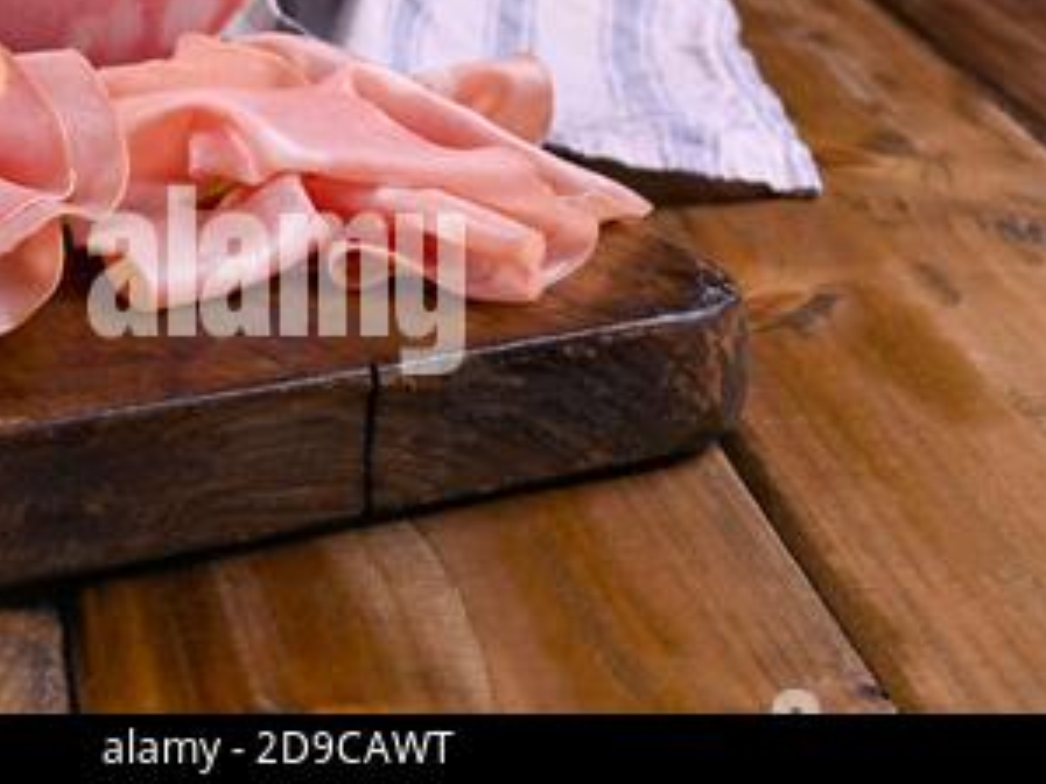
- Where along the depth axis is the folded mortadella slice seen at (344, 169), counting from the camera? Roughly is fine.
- 937 millimetres
